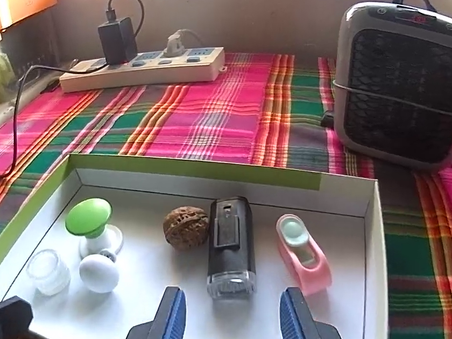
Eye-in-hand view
Query: The orange tray at column 6, row 4 is fixed in place; which horizontal direction should the pink-and-mint clip be shifted to reach it?
A) right B) left
Result: B) left
Query: So the gripper opens to 1 centimetre. Is the pink-and-mint clip too wide for it?
A) No B) Yes
Result: B) Yes
Query: If the robot picked up the orange tray at column 6, row 4 and set it down at the pink-and-mint clip, would the object move farther from the camera or closer to the camera?
A) closer B) farther
Result: A) closer
